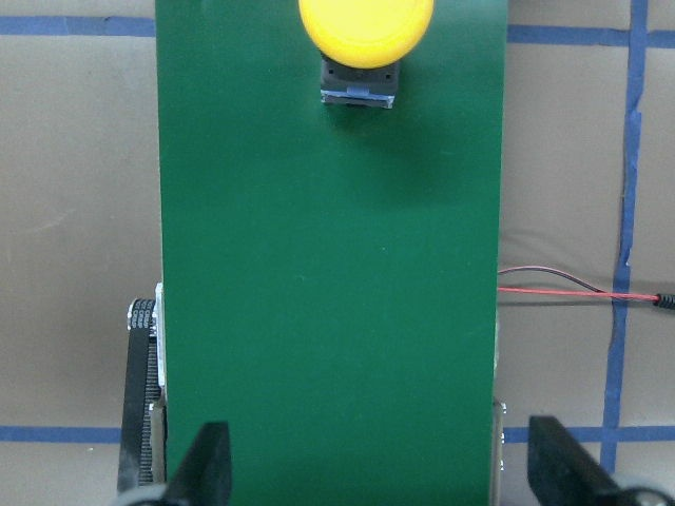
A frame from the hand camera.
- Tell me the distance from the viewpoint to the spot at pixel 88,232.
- 28.4 cm
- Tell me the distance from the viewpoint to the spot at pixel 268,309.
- 21.7 cm
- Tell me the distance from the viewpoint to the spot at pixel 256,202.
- 21.1 cm
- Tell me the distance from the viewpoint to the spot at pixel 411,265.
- 21.4 cm
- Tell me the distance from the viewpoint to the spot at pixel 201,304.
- 21.6 cm
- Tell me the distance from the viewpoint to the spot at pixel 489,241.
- 21.2 cm
